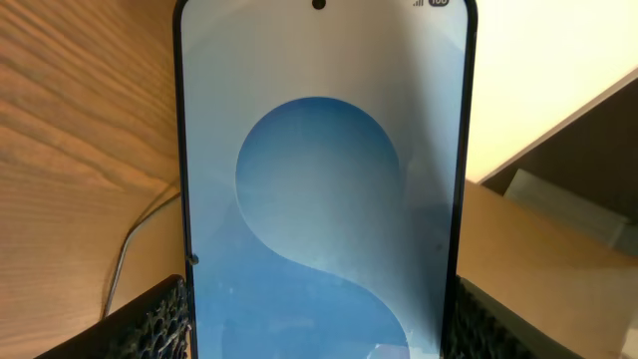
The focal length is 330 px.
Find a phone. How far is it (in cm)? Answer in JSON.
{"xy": [324, 83], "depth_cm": 8.3}
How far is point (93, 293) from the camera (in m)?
0.342
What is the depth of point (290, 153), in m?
0.086
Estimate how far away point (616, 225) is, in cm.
73.9
